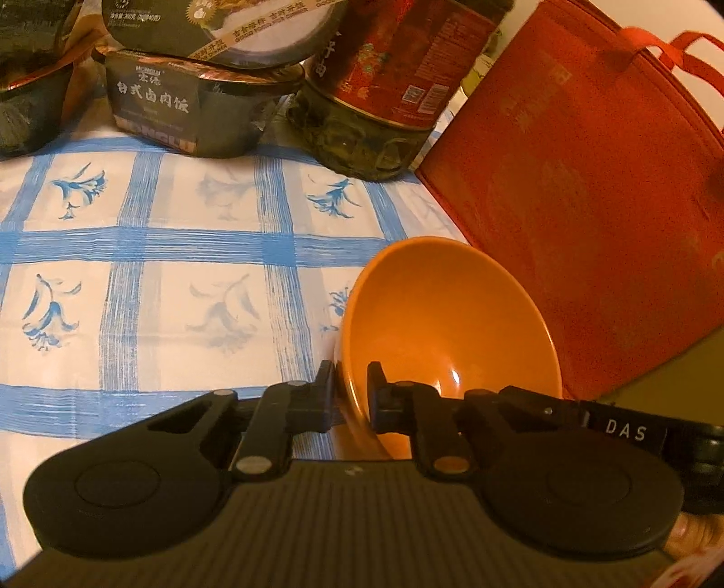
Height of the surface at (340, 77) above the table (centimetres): 8.5
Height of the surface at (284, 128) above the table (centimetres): 0.0
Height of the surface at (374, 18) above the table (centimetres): 15.0
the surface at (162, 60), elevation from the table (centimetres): 8.6
